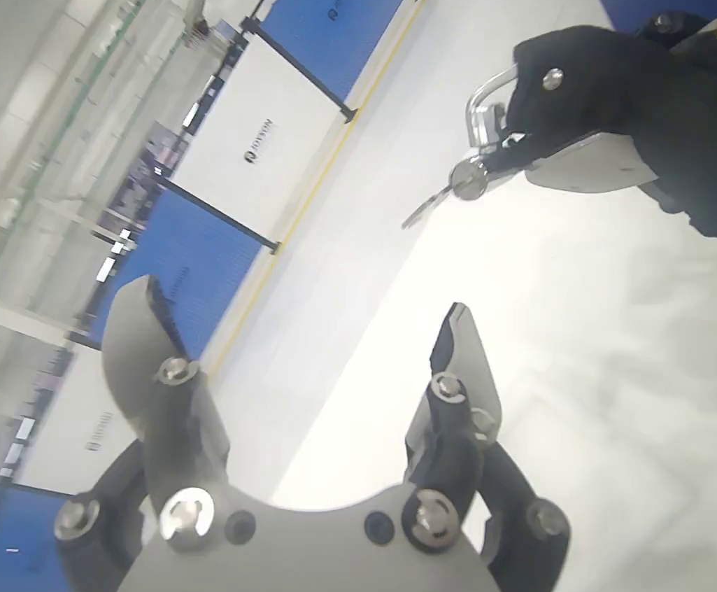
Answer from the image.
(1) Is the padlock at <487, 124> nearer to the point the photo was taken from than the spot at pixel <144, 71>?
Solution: Yes.
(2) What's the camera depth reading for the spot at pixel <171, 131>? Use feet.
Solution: 12.6 ft.
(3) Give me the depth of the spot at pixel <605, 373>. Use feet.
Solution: 1.2 ft.
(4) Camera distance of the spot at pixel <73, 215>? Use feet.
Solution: 11.2 ft.
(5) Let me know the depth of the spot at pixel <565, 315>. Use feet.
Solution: 1.4 ft.
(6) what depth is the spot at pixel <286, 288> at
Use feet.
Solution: 8.5 ft.
